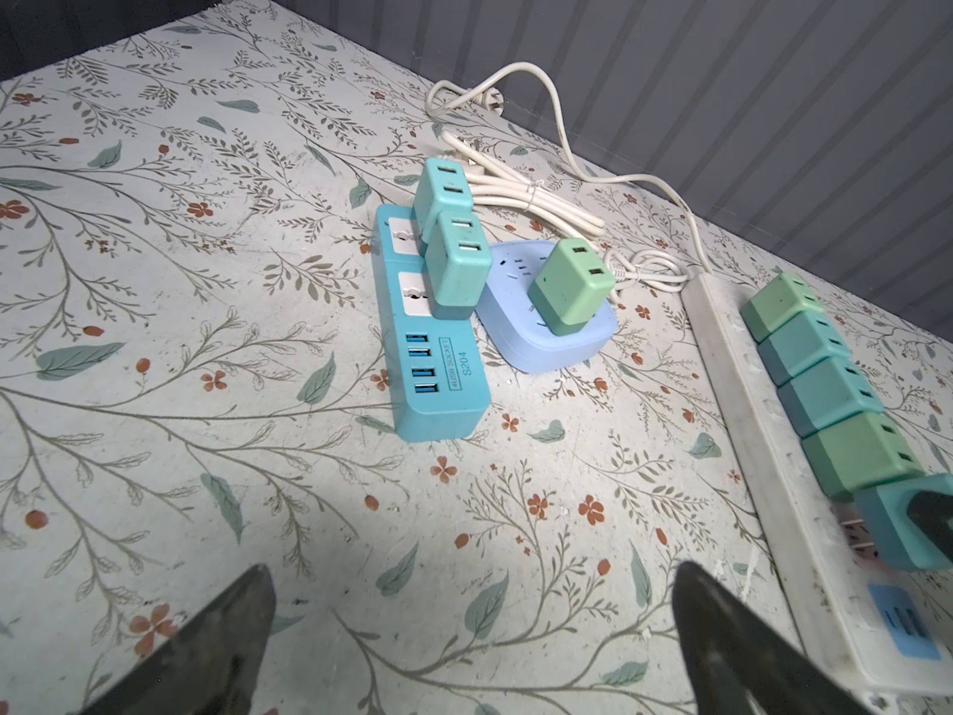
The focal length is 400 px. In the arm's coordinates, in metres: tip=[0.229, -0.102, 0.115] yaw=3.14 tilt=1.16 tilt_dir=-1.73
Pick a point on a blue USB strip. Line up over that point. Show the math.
Blue USB strip: pixel (433, 378)
Spot straight below the gripper: (387, 640)
Error right in the picture ≈ 0.007 m
Error up in the picture ≈ 0.110 m
Picture right, in the arm's axes = (cos(yaw), sin(yaw)) = (cos(3.14), sin(3.14)) = (-1.000, 0.002)
Picture up, in the arm's axes = (-sin(yaw), cos(yaw)) = (-0.002, -1.000)
Move = error right × picture right + error up × picture up = 0.007 × (-1.000, 0.002) + 0.110 × (-0.002, -1.000) = (-0.007, -0.110) m
New position = tip + move = (0.229, -0.102) + (-0.007, -0.110) = (0.222, -0.212) m
Length of the move = √((-0.007)² + (-0.110)²) = 0.110 m
Lined up already (within 0.02 m)? 0.110 ≥ 0.02, so no
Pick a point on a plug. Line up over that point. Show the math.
Plug: pixel (903, 525)
Spot straight below the gripper: (387, 640)
Error right in the picture ≈ 0.273 m
Error up in the picture ≈ 0.049 m
Picture right, in the arm's axes = (cos(yaw), sin(yaw)) = (cos(3.14), sin(3.14)) = (-1.000, 0.002)
Picture up, in the arm's axes = (-sin(yaw), cos(yaw)) = (-0.002, -1.000)
Move = error right × picture right + error up × picture up = 0.273 × (-1.000, 0.002) + 0.049 × (-0.002, -1.000) = (-0.273, -0.048) m
New position = tip + move = (0.229, -0.102) + (-0.273, -0.048) = (-0.044, -0.150) m
Length of the move = √((-0.273)² + (-0.048)²) = 0.277 m
Lined up already (within 0.02 m)? 0.277 ≥ 0.02, so no
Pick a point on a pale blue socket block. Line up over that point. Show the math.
Pale blue socket block: pixel (556, 347)
Spot straight below the gripper: (387, 640)
Error right in the picture ≈ 0.088 m
Error up in the picture ≈ 0.151 m
Picture right, in the arm's axes = (cos(yaw), sin(yaw)) = (cos(3.14), sin(3.14)) = (-1.000, 0.002)
Picture up, in the arm's axes = (-sin(yaw), cos(yaw)) = (-0.002, -1.000)
Move = error right × picture right + error up × picture up = 0.088 × (-1.000, 0.002) + 0.151 × (-0.002, -1.000) = (-0.088, -0.151) m
New position = tip + move = (0.229, -0.102) + (-0.088, -0.151) = (0.141, -0.253) m
Length of the move = √((-0.088)² + (-0.151)²) = 0.175 m
Lined up already (within 0.02 m)? 0.175 ≥ 0.02, so no
